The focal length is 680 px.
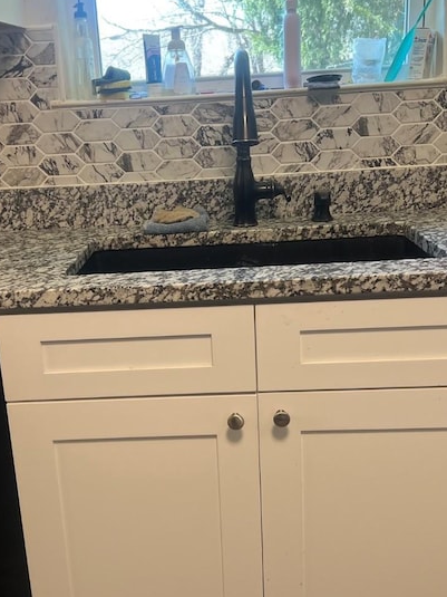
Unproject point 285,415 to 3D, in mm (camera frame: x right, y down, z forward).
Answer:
(113, 214, 1233)

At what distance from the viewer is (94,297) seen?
1.18 m

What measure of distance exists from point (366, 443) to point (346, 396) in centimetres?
10

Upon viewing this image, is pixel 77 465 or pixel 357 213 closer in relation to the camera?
pixel 77 465

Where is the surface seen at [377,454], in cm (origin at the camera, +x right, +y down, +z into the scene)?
(29, 29, 127)

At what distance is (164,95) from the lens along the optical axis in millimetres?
1775

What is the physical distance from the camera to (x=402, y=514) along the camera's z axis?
130 centimetres

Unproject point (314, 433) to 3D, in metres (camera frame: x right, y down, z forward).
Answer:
(0.17, 0.25, 1.26)

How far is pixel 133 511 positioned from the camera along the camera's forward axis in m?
1.31

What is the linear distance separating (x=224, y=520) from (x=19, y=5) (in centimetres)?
131

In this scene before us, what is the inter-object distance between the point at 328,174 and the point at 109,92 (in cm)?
60

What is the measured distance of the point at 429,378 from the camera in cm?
122

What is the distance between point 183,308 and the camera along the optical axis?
1.20 m

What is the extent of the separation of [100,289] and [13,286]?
16cm

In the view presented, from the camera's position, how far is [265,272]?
122 centimetres

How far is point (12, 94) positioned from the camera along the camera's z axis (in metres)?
1.74

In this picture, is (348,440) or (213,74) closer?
(348,440)

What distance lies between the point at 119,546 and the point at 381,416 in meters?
0.57

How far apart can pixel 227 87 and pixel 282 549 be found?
1207 mm

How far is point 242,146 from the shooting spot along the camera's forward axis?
1.63m

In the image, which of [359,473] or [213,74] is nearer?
[359,473]
